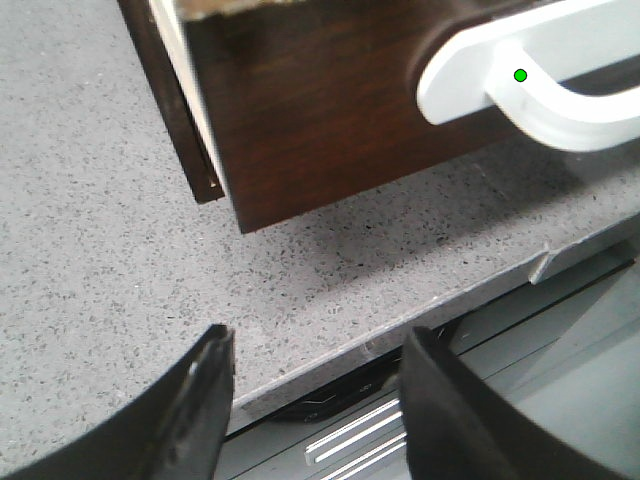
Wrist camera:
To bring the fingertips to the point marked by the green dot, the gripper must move 2.1 in right, 2.4 in up and 1.4 in forward.
